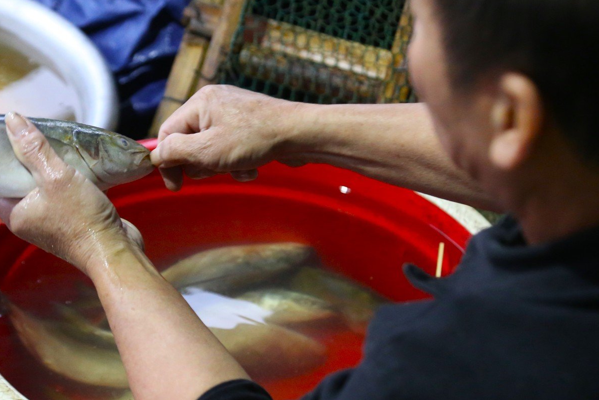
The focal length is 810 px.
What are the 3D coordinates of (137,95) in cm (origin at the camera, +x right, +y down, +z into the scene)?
(-77, -50, 383)

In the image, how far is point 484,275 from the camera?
102 cm

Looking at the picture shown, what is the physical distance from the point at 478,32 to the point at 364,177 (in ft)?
5.58

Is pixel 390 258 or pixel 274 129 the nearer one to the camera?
pixel 274 129

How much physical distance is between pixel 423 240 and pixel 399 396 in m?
1.61

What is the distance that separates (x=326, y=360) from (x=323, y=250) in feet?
1.58

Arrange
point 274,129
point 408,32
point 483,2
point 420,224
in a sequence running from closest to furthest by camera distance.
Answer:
point 483,2 < point 274,129 < point 420,224 < point 408,32

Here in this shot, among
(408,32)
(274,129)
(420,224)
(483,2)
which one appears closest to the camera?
(483,2)

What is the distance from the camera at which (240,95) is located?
6.41 ft

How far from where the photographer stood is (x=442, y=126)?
1.05 m

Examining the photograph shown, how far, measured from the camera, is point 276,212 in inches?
110

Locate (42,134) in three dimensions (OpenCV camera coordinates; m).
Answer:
(-0.57, -0.14, 1.76)

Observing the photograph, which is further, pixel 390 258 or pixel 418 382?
pixel 390 258

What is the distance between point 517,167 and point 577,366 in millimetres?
226

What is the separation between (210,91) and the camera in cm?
197

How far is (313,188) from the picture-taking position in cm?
277

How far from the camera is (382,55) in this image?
323 centimetres

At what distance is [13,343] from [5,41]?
2299 millimetres

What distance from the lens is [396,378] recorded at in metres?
0.95

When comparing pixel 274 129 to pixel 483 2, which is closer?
pixel 483 2

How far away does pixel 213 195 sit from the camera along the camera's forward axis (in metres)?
2.77

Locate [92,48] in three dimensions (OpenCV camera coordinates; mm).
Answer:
(-904, -661, 3490)

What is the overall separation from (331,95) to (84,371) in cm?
157
